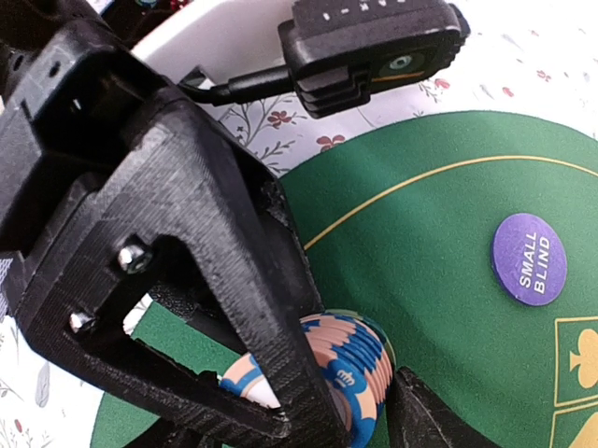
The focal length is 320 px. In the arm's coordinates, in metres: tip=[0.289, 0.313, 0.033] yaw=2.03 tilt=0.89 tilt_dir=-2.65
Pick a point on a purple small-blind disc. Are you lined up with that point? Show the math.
Purple small-blind disc: at (528, 251)
Spot straight below the gripper: (304, 384)
Offset right in the picture ≈ 0.108 m
Offset up in the picture ≈ 0.046 m
Picture right, in the arm's axes = (cos(yaw), sin(yaw)) = (cos(2.03), sin(2.03)) = (-0.443, 0.896)
Picture up, in the arm's axes = (-sin(yaw), cos(yaw)) = (-0.896, -0.443)
Move = offset right × picture right + offset up × picture up = 0.108 × (-0.443, 0.896) + 0.046 × (-0.896, -0.443) = (-0.089, 0.076) m
New position = tip + move = (0.289, 0.313) + (-0.089, 0.076) = (0.200, 0.389) m
Distance to move = √((-0.089)² + 0.076²) = 0.117 m
Lined up (within 0.02 m)? 0.117 ≥ 0.02, so no
